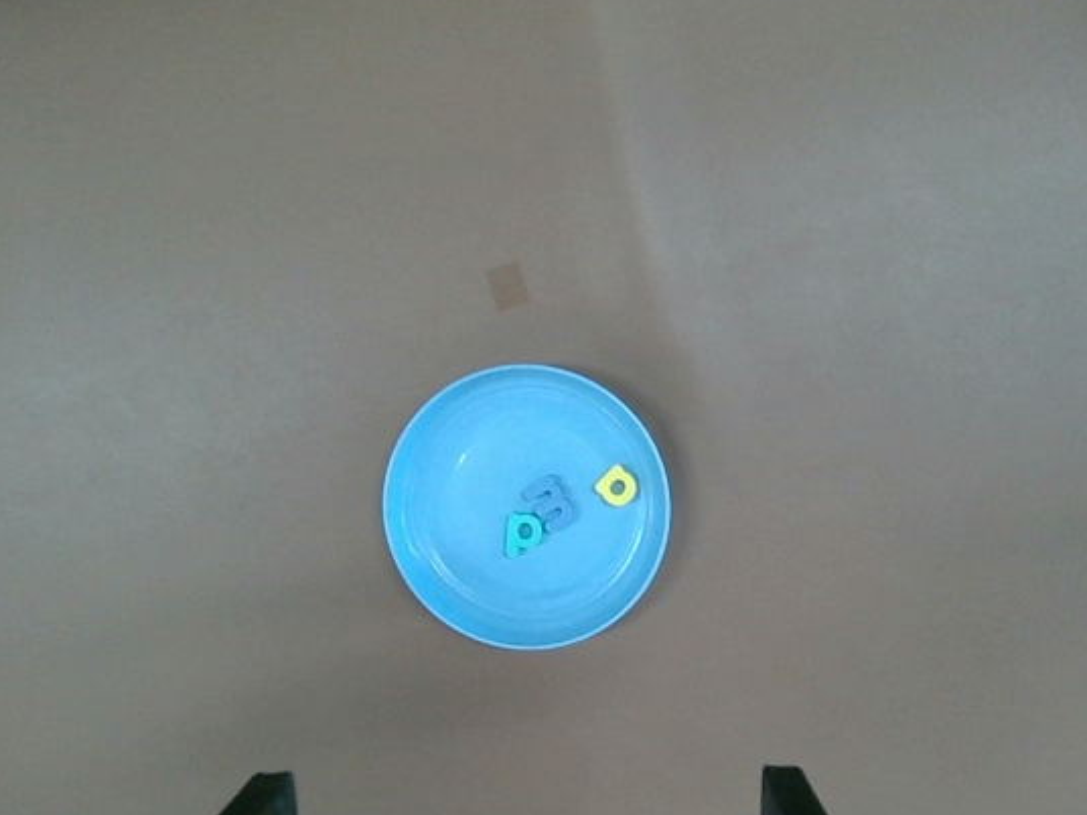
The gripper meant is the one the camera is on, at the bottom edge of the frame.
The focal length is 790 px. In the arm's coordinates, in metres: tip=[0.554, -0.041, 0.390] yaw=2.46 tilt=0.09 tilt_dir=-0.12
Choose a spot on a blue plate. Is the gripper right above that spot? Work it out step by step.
Blue plate: at (501, 459)
Going straight down, the gripper lands at: (609, 501)
Gap right in the picture ≈ -0.076 m
Gap up in the picture ≈ 0.030 m
Picture right, in the arm's axes = (cos(yaw), sin(yaw)) = (cos(2.46), sin(2.46)) = (-0.777, 0.630)
Picture up, in the arm's axes = (-sin(yaw), cos(yaw)) = (-0.630, -0.777)
Move = gap right · picture right + gap up · picture up = -0.076 · (-0.777, 0.630) + 0.030 · (-0.630, -0.777) = (0.040, -0.071) m
Target = tip + move = (0.554, -0.041) + (0.040, -0.071) = (0.594, -0.112) m
Distance to move = √(0.040² + (-0.071)²) = 0.081 m
Lined up (within 0.02 m)? 0.081 ≥ 0.02, so no
